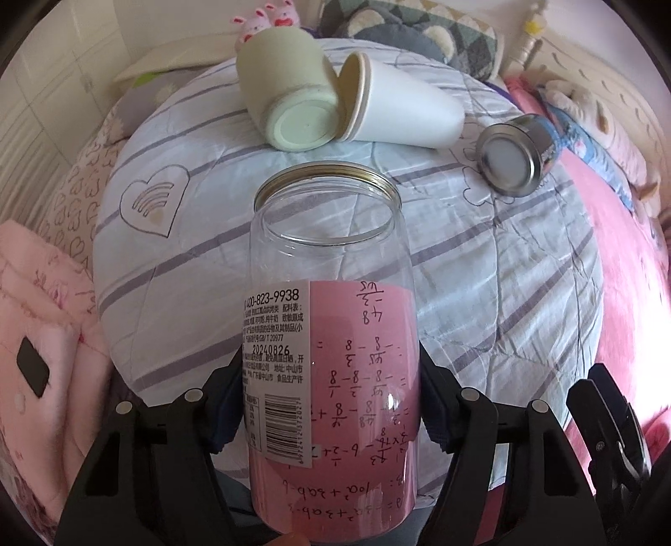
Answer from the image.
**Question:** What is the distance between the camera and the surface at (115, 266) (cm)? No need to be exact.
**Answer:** 13

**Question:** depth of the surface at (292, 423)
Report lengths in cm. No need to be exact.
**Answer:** 6

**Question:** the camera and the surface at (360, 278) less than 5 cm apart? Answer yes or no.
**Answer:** no

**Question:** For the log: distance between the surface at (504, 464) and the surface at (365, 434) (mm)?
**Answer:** 141

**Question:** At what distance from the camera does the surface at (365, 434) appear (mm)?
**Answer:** 60

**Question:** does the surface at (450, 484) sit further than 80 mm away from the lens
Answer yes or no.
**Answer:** no

